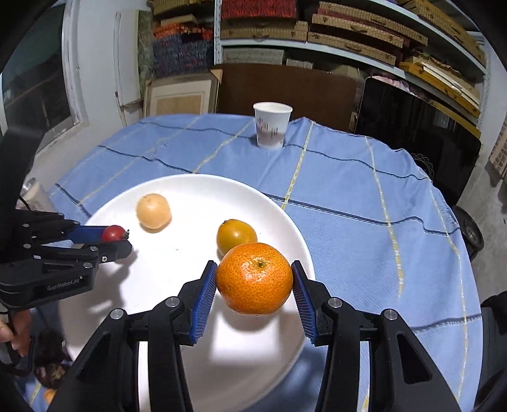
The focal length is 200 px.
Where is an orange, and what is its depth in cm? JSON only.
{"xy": [254, 275], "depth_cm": 10.1}
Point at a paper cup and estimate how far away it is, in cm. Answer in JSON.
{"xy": [272, 116], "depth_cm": 31.1}
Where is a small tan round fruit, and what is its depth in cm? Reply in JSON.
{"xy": [152, 209], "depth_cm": 19.2}
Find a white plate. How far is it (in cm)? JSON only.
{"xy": [241, 357], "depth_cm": 12.2}
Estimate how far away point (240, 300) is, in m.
0.099
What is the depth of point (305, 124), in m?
0.453
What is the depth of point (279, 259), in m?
0.111
